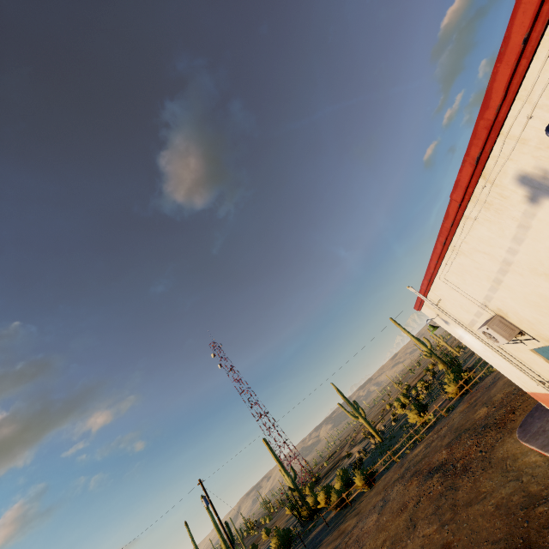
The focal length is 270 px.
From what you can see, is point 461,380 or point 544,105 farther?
point 461,380

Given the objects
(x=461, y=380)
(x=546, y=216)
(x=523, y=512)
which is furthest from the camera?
(x=461, y=380)

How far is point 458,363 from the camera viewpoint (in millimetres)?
37562

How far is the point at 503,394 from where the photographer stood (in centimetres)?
1331

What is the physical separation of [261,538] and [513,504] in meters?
97.4

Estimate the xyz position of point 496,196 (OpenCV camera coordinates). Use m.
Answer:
(3.14, -1.11, 3.89)

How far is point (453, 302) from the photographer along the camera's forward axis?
26.3ft

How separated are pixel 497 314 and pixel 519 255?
2.78 meters

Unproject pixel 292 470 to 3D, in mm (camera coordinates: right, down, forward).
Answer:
(2219, 23586, 33031)

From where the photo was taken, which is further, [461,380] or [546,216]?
[461,380]

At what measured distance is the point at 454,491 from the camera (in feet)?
31.8

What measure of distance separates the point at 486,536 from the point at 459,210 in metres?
8.11

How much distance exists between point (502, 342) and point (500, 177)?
4756mm

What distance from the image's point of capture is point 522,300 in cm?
535

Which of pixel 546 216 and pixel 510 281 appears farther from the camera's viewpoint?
pixel 510 281

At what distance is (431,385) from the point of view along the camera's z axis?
48438 millimetres

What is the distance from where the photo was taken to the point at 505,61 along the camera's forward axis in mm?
2518

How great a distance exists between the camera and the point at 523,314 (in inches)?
224

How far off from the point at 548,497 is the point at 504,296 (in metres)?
4.91

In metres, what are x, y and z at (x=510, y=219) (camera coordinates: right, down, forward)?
(3.45, -0.81, 4.01)

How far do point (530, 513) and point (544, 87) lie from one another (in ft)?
28.8

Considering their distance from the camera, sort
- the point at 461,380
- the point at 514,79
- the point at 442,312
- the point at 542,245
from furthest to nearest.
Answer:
the point at 461,380 > the point at 442,312 > the point at 542,245 > the point at 514,79

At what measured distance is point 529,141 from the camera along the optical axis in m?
2.99
